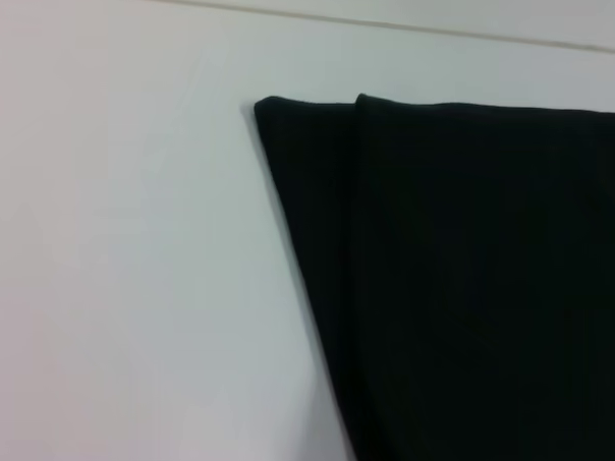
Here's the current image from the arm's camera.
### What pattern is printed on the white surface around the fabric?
The white surface has no printed pattern; it appears plain.

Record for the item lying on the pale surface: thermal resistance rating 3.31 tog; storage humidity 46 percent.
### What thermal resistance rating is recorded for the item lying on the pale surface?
3.31 tog

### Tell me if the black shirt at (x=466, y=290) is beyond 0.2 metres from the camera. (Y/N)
Y.

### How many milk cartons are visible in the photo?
There are zero milk cartons visible in the photo.

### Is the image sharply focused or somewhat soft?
The image is somewhat soft, with little fine detail visible.

